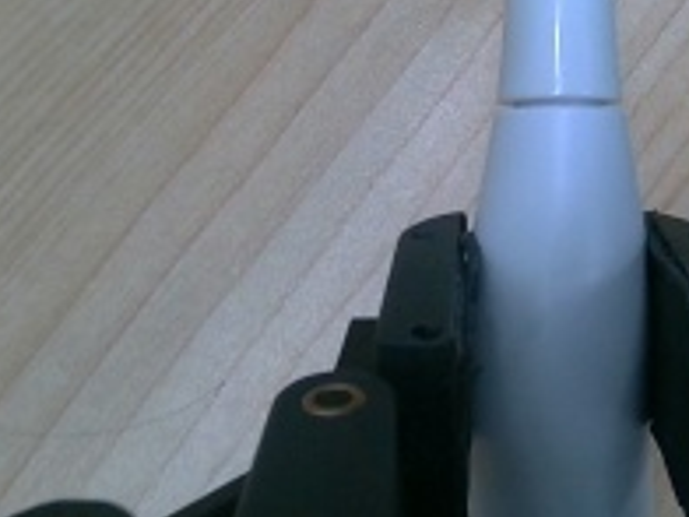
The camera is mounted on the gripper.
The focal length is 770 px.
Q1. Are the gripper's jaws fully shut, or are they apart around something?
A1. Apart, around an object

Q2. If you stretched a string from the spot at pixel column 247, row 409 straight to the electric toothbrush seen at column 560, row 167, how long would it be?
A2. 3.0 inches

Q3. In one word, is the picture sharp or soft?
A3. Soft

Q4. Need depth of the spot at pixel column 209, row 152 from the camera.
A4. 5.7 inches

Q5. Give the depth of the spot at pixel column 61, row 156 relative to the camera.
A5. 5.8 inches

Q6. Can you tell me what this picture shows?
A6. A black gripper has its jaws on either side of a smooth, pale bottle-shaped object that narrows toward the top, above a light wood-grain surface.

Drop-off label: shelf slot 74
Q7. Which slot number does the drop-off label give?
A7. Slot 74

